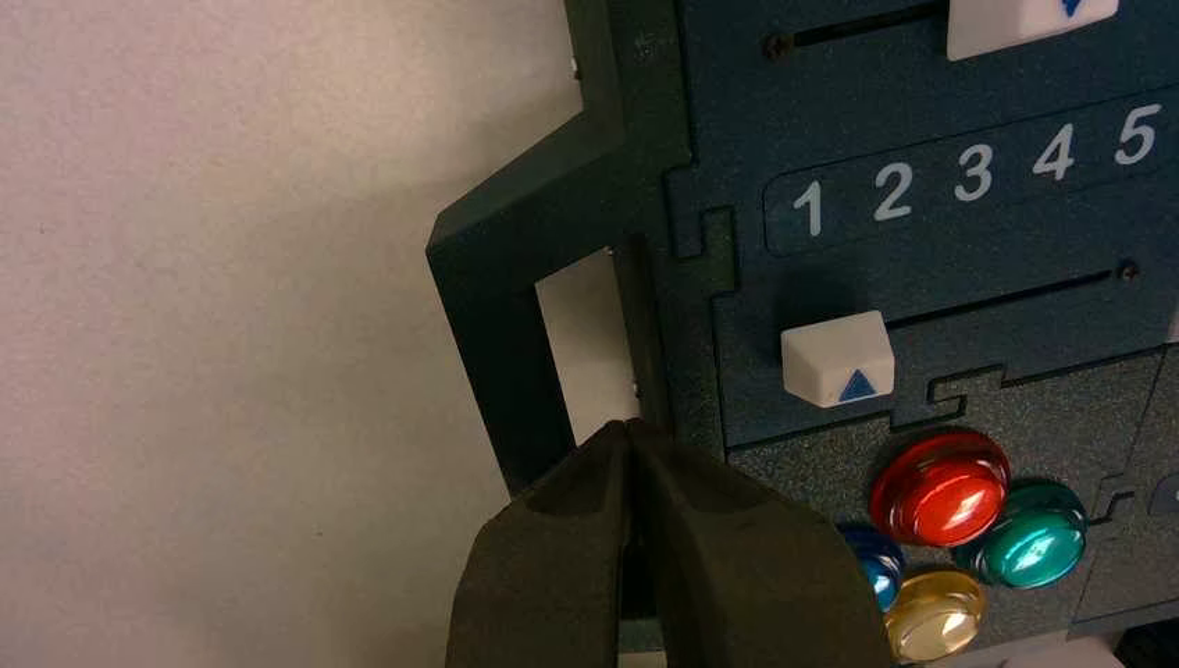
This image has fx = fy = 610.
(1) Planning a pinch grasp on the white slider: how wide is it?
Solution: 2.0cm
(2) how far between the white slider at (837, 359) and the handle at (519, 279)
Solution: 5.8cm
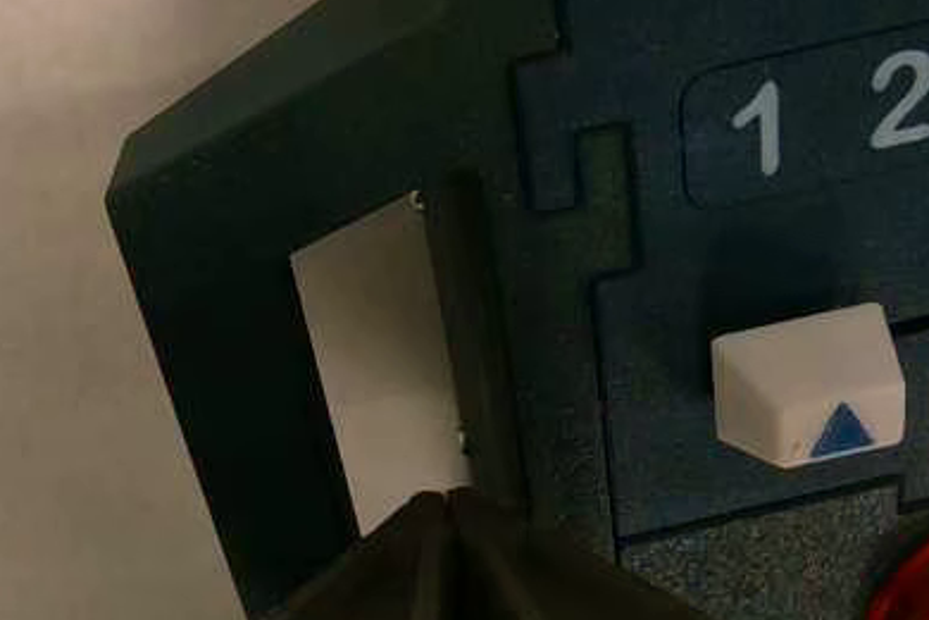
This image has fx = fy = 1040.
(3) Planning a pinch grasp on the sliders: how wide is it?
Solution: 1.9cm
